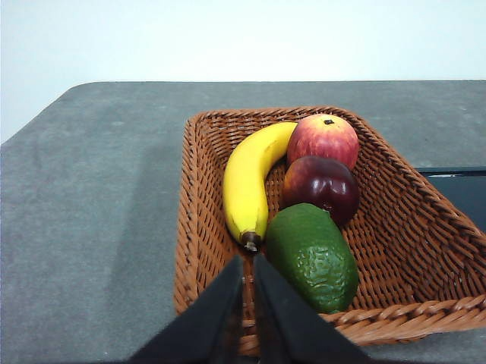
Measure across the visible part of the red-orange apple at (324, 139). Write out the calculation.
Real size ≈ 6.6 cm
Endpoints: (290, 137), (359, 143)
Size in the image = √((359 − 290)² + (143 − 137)²) = 69 px
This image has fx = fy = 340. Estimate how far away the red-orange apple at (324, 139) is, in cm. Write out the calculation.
Depth = focal length × real size ÷ size in the image = 340 × 6.6 ÷ 69 = 32.5 cm
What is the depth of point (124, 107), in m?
0.58
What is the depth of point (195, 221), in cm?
22.6
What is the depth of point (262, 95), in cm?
64.0
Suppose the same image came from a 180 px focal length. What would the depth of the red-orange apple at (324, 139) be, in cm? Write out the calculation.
Depth = focal length × real size ÷ size in the image = 180 × 6.6 ÷ 69 = 17.2 cm
